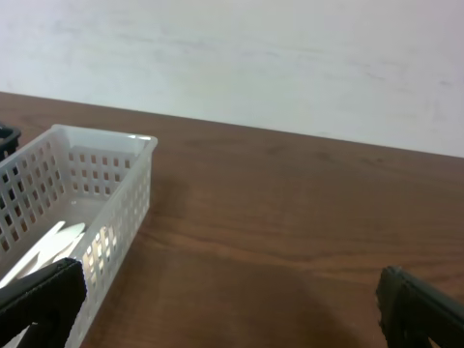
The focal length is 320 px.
Quick one: depth of the white basket seen at (72, 179)? Measure in cm. Answer in JSON.
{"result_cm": 37.1}
Is the white basket seen at (72, 179) left or right of the gripper, and by how much? Measure in cm. Answer in JSON. Use signs: + is left.
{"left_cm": 18.6}
